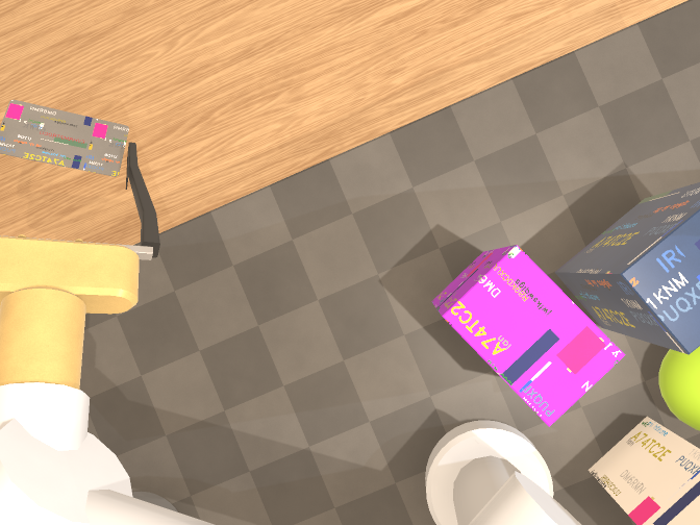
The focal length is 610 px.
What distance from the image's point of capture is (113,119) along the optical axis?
142.7 cm

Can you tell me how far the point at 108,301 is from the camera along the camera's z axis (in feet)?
1.37

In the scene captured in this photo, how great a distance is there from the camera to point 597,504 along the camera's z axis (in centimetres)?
52.6

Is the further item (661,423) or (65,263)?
(661,423)

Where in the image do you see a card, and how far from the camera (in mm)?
(61, 139), 475 mm

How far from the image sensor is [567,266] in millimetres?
512

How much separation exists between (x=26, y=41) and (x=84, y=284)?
51.38 inches

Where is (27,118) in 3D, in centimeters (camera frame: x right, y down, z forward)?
(-24.5, -11.0, 47.4)

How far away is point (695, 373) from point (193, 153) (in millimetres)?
1182

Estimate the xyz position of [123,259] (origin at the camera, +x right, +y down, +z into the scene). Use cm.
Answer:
(-15.5, -0.2, 42.4)

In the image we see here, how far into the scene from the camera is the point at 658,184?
52.3 centimetres

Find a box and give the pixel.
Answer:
(527, 330)

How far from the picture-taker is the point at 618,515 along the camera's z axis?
52.4 cm

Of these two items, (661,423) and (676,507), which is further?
(661,423)

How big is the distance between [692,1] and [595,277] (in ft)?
0.94

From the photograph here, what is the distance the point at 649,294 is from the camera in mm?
363

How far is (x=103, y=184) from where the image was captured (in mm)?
1427

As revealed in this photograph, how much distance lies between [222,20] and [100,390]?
1.07 m
